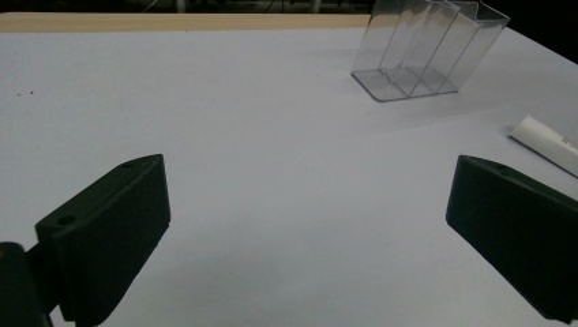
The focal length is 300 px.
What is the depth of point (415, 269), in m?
0.185
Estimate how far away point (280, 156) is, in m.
0.232
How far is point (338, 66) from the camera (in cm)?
34.5
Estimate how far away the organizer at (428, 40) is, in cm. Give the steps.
True size ≈ 13.9 cm
Edges: (359, 50), (487, 50)
Size in pixels = 487 - 359 = 128 px
Distance from the camera = focal length · true size / size in pixels = 300 · 13.9 / 128 = 32.6 cm
